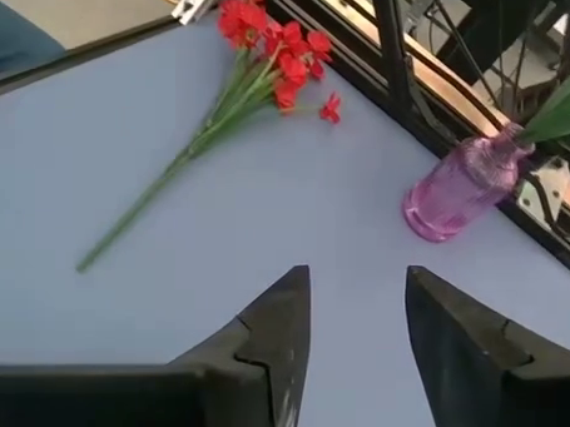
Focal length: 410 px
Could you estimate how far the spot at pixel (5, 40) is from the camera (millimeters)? 661 mm
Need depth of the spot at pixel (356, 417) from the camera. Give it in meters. 0.283 m
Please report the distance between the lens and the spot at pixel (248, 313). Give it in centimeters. 7.7 cm
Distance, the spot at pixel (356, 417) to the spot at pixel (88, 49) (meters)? 0.383 m
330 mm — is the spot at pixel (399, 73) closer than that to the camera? No
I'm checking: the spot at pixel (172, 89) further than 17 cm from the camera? Yes
